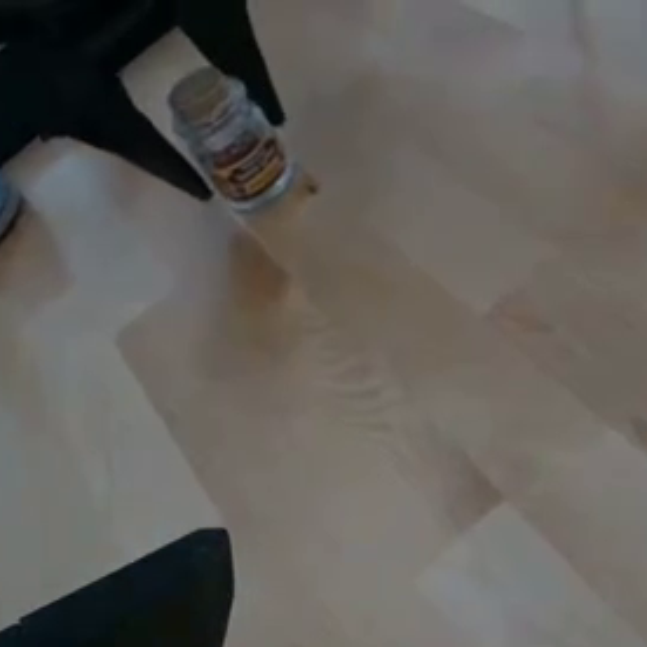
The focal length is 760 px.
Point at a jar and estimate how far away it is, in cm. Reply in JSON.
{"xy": [223, 130], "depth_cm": 35.7}
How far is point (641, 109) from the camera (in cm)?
33.0
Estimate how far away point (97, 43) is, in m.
0.337
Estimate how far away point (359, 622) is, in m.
0.258
